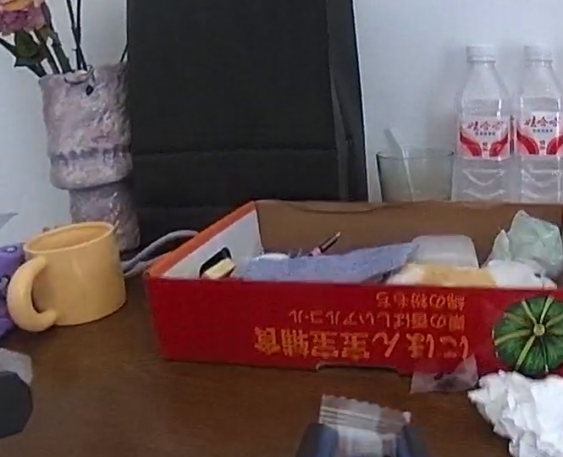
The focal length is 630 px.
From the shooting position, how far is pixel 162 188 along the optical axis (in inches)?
29.21

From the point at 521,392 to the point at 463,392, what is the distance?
63 millimetres

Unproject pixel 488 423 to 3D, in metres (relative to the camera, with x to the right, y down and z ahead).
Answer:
(0.127, 0.121, 0.363)

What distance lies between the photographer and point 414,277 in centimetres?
47.2

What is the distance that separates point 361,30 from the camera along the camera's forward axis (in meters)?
0.719

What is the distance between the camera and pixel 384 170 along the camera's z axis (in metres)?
0.699

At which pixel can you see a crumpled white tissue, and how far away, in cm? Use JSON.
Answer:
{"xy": [525, 408], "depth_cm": 33.5}

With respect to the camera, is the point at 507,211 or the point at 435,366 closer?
the point at 435,366

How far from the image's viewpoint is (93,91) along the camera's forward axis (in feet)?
2.450

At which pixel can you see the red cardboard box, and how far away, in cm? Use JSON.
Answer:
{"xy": [361, 333], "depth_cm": 43.3}

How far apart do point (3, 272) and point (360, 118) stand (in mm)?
432

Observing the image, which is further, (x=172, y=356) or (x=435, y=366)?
(x=172, y=356)

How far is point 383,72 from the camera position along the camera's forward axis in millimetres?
725

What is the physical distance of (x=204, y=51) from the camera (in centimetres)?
68.2

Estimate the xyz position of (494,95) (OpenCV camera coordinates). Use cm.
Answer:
(22.6, -14.8, 64.4)

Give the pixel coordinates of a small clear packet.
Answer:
(440, 381)

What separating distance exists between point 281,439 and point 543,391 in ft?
0.538

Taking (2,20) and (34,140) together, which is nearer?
(2,20)

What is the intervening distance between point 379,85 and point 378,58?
33mm

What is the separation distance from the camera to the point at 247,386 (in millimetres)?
444
